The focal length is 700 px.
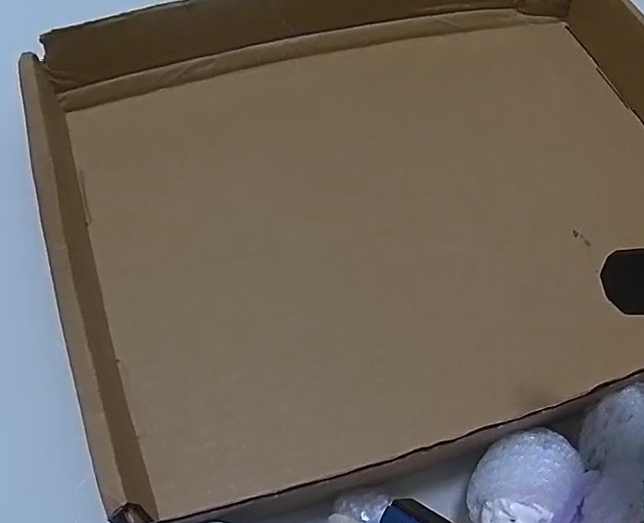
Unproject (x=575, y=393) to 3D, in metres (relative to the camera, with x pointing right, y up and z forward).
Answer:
(0.102, -0.048, 0.265)

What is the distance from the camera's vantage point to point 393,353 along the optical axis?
0.27 metres

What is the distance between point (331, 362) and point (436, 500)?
6.5cm

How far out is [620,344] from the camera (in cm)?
27.9

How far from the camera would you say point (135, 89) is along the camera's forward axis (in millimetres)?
333

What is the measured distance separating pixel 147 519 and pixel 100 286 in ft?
0.34

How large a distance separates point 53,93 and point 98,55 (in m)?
0.03

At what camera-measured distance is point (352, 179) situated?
0.31 metres

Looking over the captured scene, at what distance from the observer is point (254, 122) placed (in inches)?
12.85

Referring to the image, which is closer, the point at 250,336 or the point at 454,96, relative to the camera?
the point at 250,336

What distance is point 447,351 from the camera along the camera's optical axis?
10.67 inches

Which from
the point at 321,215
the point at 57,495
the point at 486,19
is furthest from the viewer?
the point at 486,19

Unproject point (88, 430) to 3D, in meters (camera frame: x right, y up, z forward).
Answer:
(-0.073, -0.053, 0.210)

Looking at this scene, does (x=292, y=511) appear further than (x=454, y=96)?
No

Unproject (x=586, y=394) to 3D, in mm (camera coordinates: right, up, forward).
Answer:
(96, -44, 239)

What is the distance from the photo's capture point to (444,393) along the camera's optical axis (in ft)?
0.86

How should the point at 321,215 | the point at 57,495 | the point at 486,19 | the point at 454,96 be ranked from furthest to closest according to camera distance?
the point at 486,19 → the point at 454,96 → the point at 321,215 → the point at 57,495

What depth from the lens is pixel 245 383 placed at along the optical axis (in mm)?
259

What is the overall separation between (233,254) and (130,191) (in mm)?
57

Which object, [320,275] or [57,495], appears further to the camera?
[320,275]

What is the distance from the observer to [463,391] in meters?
0.26

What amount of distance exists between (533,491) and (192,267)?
15.7 cm

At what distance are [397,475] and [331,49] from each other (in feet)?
0.71
